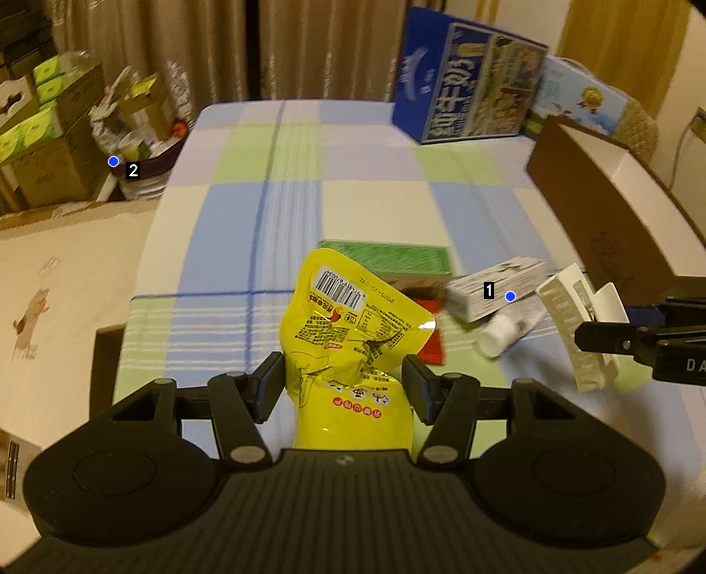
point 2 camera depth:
31.7 inches
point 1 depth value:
11.5 inches
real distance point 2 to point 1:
43.6 inches
